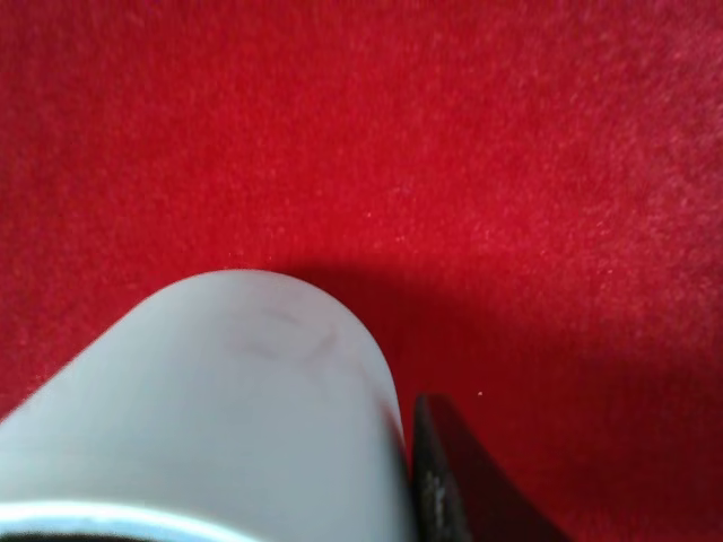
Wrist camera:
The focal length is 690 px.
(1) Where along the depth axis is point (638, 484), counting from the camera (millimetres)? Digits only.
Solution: 194
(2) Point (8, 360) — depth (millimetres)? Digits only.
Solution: 179
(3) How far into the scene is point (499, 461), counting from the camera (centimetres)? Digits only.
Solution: 19
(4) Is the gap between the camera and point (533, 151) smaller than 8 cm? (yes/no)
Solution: No
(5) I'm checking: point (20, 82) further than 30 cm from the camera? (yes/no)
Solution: No
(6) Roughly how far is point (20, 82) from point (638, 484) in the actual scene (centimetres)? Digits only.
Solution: 19
